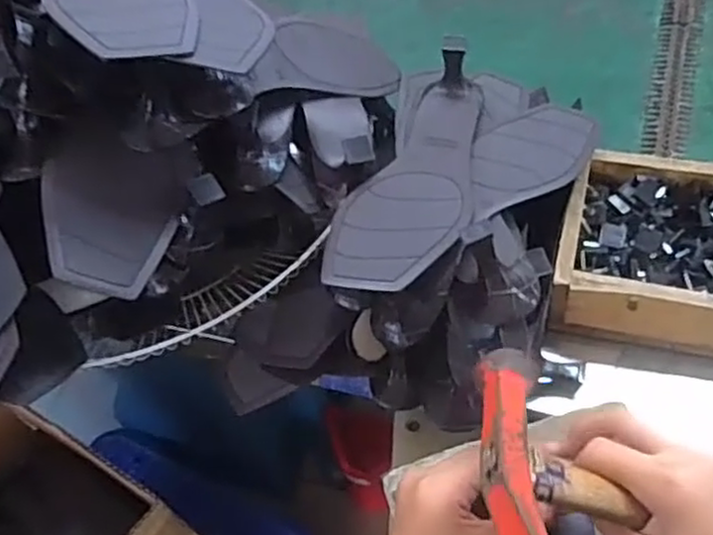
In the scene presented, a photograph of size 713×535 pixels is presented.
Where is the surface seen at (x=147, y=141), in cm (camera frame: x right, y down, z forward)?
(-14.2, -8.6, 50.2)

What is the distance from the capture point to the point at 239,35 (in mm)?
444

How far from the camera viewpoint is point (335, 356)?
0.538m

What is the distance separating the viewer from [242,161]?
53.2cm

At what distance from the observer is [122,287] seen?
0.453 m

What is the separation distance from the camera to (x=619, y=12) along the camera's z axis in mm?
815

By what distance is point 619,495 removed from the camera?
33.3 centimetres

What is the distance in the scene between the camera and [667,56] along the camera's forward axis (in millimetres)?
753

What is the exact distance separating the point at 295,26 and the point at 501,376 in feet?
1.108

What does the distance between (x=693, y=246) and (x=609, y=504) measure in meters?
0.281

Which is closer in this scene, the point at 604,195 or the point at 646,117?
the point at 604,195

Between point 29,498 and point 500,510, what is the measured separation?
67.6 centimetres

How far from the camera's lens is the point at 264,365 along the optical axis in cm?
57.0

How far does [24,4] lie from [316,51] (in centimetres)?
20.8

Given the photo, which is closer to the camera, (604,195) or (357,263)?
(357,263)

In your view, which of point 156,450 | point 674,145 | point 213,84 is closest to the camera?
point 213,84

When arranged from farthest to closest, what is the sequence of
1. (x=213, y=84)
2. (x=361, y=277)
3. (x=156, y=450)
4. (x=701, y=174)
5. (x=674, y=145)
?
(x=156, y=450)
(x=674, y=145)
(x=701, y=174)
(x=213, y=84)
(x=361, y=277)

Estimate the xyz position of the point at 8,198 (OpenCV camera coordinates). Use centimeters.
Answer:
(-23.0, -4.5, 49.3)

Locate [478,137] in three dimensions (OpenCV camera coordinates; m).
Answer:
(0.096, -0.101, 0.547)

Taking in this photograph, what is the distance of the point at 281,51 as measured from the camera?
54.7cm

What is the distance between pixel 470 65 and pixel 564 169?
327 mm

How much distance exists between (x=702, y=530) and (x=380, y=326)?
0.248 metres

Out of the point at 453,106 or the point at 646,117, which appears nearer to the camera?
the point at 453,106
